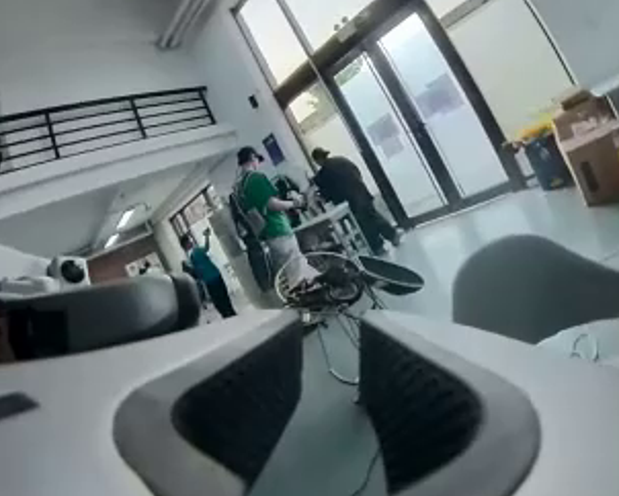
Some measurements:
measured depth of the spot at pixel column 402, row 119:
3.3 m
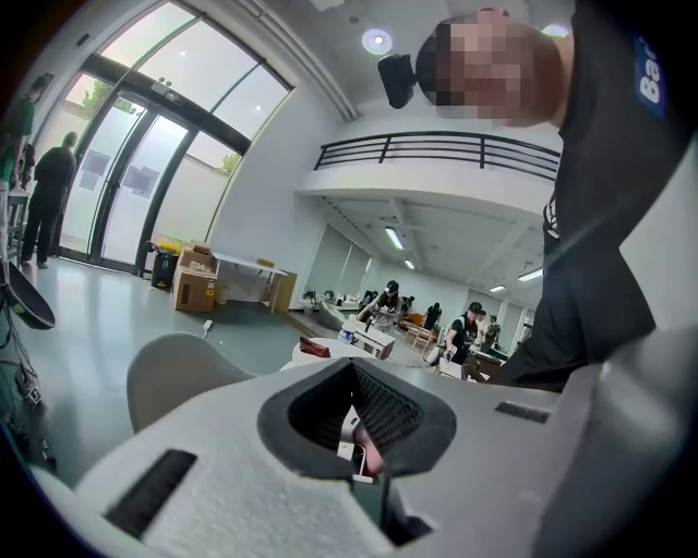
measured depth of the spot at pixel column 385, row 342:
1.8 m
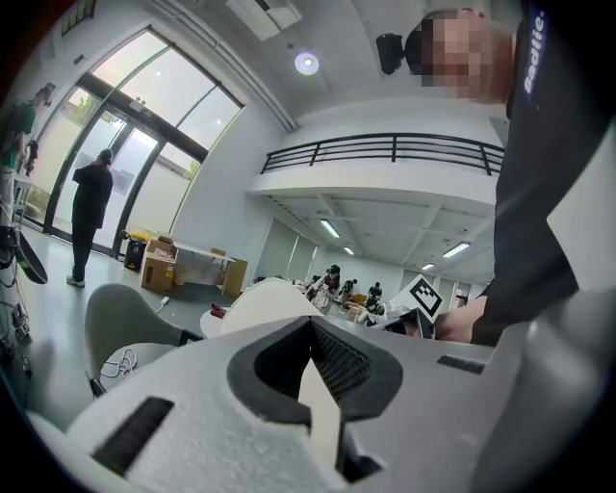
measured depth of the spot at pixel column 293, row 118:
3.5 m
